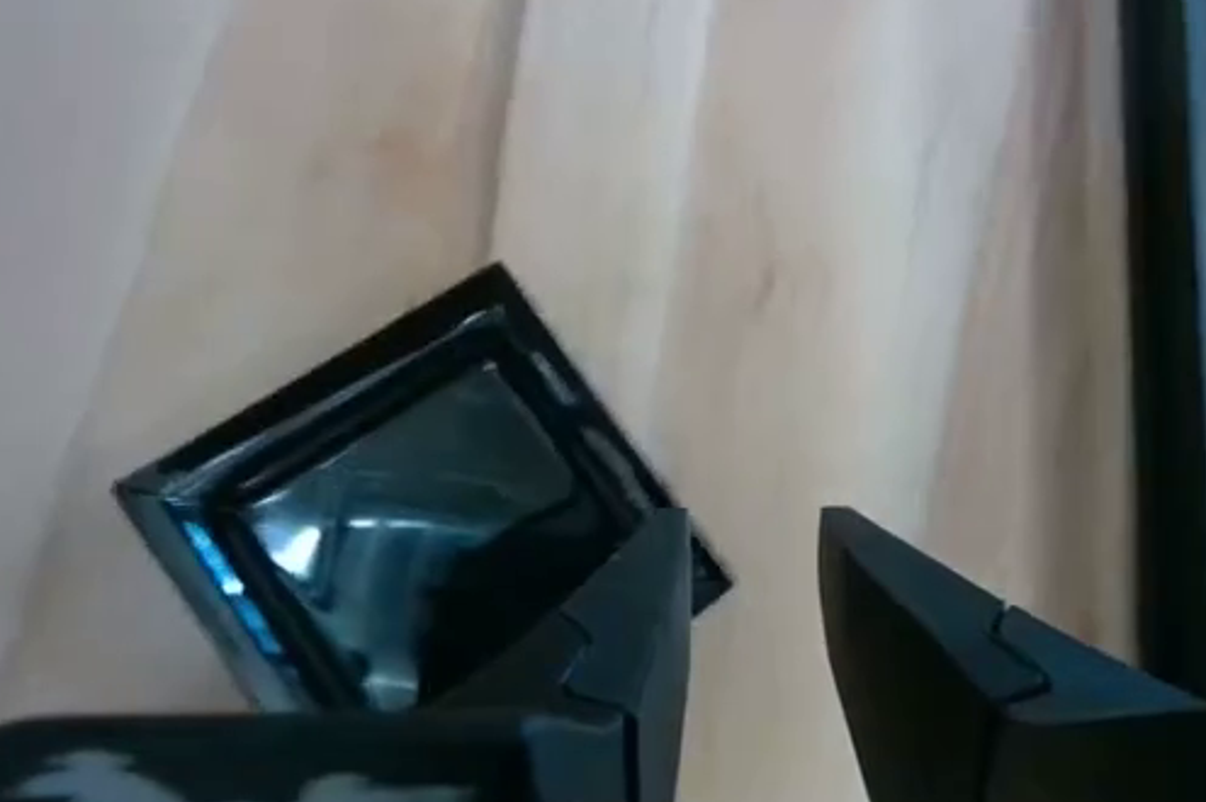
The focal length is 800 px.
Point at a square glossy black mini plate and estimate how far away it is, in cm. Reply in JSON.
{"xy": [378, 521], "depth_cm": 12.0}
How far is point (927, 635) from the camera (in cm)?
7.2
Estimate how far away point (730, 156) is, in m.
0.156
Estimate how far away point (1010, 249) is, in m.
0.165
